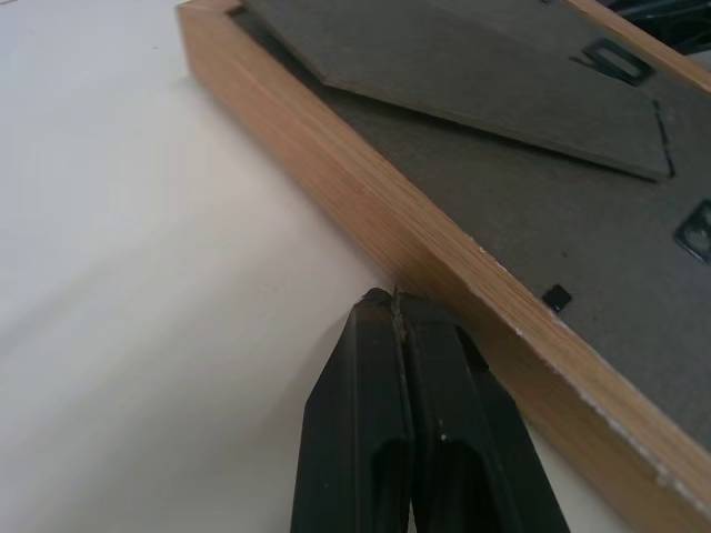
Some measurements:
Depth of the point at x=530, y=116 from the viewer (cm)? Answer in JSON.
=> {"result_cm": 11.4}
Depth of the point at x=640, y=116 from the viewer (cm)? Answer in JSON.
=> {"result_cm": 13.7}
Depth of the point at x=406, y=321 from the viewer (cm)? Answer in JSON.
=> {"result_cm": 7.4}
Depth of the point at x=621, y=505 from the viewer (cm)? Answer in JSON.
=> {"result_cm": 8.3}
